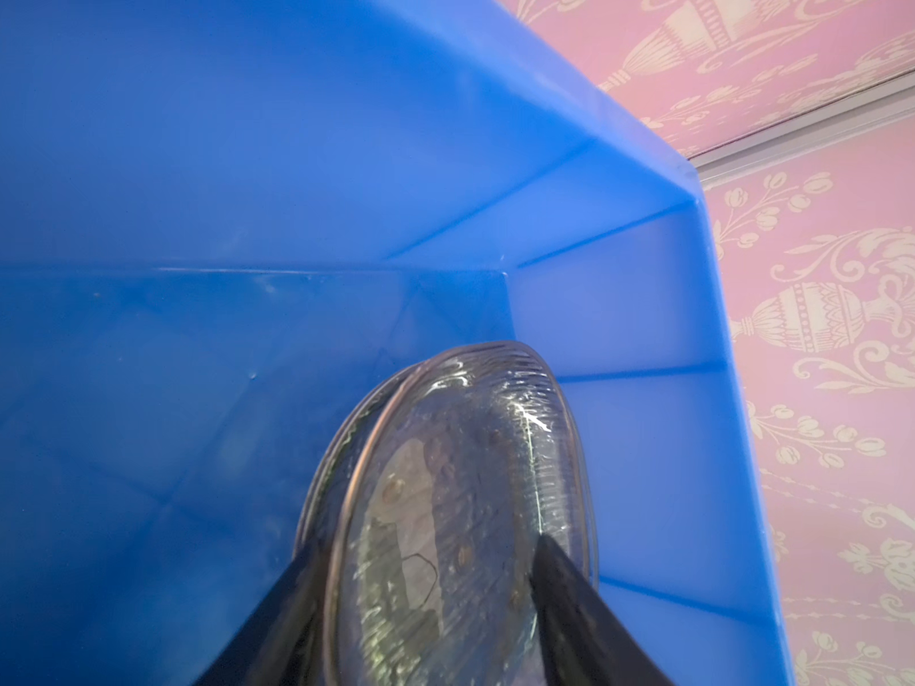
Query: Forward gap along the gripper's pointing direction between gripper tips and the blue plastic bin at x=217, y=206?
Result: 2.0 centimetres or so.
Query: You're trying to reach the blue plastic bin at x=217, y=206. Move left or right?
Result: Left, I think.
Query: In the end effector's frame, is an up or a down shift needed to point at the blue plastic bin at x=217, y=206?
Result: The gripper should go up.
